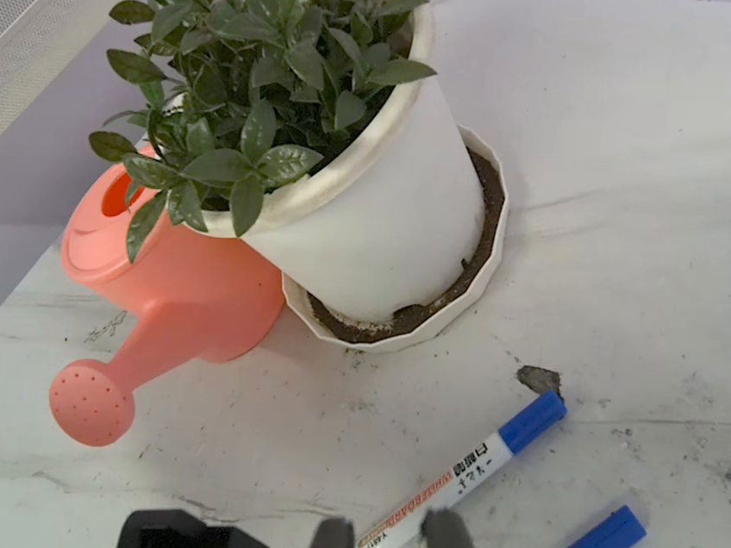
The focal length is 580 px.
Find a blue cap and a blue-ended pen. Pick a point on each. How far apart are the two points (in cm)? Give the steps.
Blue cap: at (546, 409), depth ≈ 28.6 cm
Blue-ended pen: at (390, 535), depth ≈ 28.6 cm
Gap in the image plane ≈ 9.6 cm
Depth gap = 28.6 − 28.6 = 0.0 cm
Straight-line distance = √(gap in the image plane² + depth gap²) = √(9.6² + 0.0²) = 9.6 cm
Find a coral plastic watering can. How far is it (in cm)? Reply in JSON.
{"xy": [201, 290], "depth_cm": 36.0}
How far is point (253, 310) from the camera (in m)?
0.394
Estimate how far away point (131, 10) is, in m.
0.281
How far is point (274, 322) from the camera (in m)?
0.408
